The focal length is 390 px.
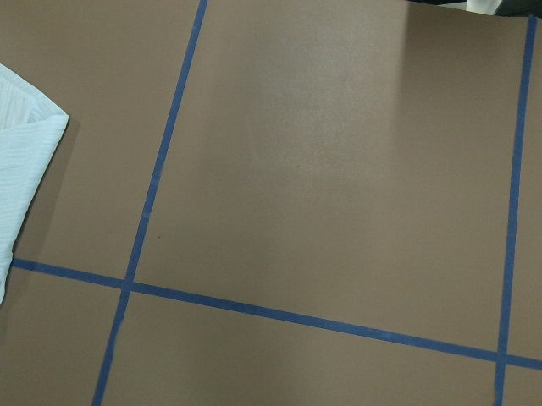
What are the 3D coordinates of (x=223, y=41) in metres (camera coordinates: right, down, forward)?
(-0.059, -0.195, 0.478)

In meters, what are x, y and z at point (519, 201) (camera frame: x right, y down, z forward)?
(0.276, 0.000, 0.436)

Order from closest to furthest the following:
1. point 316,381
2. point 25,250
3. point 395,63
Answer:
point 316,381
point 25,250
point 395,63

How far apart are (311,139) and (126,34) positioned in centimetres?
26.3

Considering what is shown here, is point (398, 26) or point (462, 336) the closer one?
point (462, 336)

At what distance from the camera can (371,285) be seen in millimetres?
420

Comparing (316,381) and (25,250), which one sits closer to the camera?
(316,381)

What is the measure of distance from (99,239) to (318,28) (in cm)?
35.9

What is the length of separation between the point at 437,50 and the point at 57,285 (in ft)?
1.686

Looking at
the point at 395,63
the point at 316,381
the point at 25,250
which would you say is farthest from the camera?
the point at 395,63

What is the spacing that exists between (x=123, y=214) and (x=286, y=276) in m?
0.194

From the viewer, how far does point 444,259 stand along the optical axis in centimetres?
42.5

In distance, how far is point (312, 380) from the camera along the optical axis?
1.320ft

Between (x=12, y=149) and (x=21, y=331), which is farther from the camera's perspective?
(x=12, y=149)

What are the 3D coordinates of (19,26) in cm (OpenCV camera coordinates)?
(-31.5, -21.8, 48.5)

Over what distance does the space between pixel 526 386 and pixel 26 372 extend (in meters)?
0.517

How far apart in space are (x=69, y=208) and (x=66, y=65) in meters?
0.178

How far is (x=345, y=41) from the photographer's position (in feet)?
1.563

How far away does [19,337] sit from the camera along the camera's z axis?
0.412m

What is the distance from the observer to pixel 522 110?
45.7 centimetres

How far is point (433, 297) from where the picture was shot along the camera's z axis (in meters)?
0.417

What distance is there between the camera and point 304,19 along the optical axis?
1.583ft

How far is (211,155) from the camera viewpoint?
1.476 ft
